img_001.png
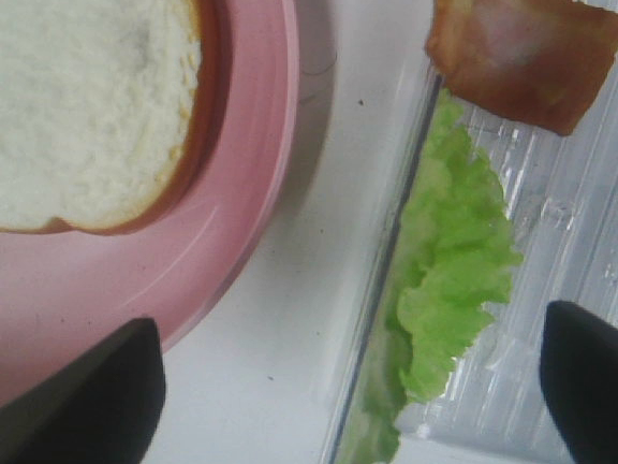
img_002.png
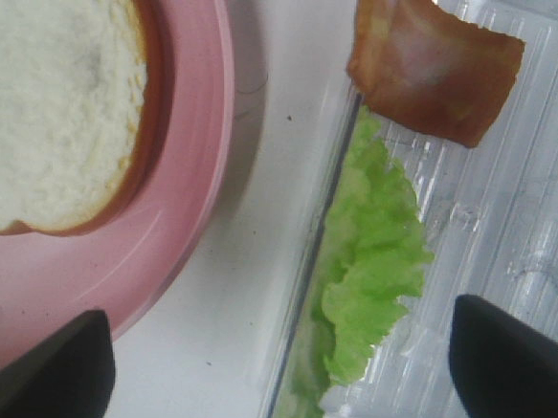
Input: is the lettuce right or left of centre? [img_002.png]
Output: Right.
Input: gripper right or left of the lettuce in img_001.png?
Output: Left.
